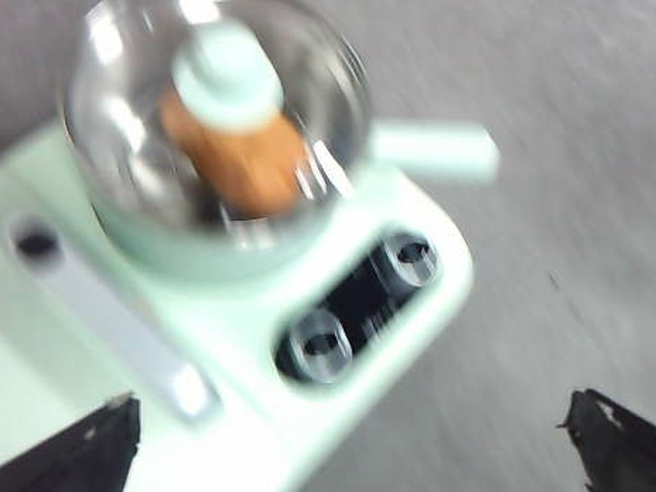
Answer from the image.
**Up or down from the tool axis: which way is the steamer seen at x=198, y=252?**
Move down.

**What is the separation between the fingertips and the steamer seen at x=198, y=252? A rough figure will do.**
Something like 21 centimeters.

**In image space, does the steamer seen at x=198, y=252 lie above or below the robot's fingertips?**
The steamer seen at x=198, y=252 appears above the robot's fingertips in the photo.

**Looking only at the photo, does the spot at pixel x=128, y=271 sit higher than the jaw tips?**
Yes.

